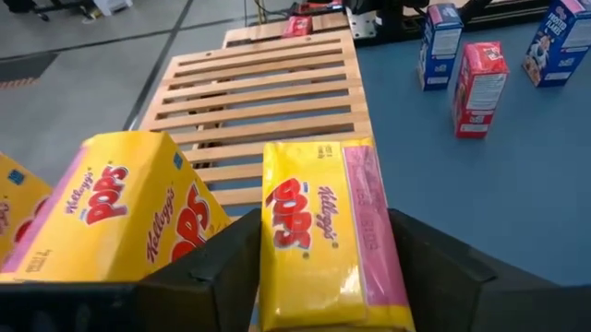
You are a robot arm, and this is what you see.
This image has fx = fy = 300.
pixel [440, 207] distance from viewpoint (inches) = 15.6
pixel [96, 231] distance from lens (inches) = 3.9
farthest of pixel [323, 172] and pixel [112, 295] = pixel [323, 172]
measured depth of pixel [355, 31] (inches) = 25.8
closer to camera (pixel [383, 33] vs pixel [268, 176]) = pixel [268, 176]
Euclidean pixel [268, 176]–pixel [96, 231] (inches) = 2.4
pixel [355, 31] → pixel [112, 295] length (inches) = 28.1
